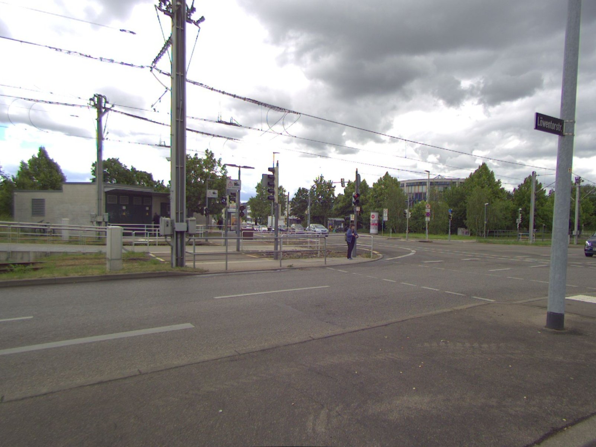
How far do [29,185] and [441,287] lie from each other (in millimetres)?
39020

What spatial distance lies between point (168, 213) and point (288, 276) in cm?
418

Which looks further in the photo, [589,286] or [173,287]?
[589,286]

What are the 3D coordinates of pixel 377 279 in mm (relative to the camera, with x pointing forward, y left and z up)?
(9694, -2106, -1428)

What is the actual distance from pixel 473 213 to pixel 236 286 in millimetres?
54844

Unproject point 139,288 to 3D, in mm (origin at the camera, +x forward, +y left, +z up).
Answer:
(7898, 3432, -1345)

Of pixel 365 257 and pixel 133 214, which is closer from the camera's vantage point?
pixel 365 257

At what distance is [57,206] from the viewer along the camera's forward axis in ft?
90.2

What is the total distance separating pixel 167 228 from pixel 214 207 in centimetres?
2159

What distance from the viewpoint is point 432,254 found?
60.7ft

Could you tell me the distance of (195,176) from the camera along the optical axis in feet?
106

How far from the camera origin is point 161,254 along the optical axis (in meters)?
14.8

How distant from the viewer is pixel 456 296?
7.62 meters

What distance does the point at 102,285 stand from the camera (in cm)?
810

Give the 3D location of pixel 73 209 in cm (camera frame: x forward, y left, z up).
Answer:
(2717, 1676, 97)

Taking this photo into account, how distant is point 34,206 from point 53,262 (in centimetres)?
2043

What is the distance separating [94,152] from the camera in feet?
71.2

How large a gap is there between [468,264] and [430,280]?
530cm

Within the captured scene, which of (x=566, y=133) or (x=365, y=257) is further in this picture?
(x=365, y=257)

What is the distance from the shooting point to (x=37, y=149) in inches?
1612

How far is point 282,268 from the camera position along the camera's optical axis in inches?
455

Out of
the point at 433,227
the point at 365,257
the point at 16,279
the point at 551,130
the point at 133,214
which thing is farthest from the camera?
the point at 433,227

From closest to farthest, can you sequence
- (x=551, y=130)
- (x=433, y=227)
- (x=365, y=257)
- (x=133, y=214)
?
(x=551, y=130)
(x=365, y=257)
(x=133, y=214)
(x=433, y=227)
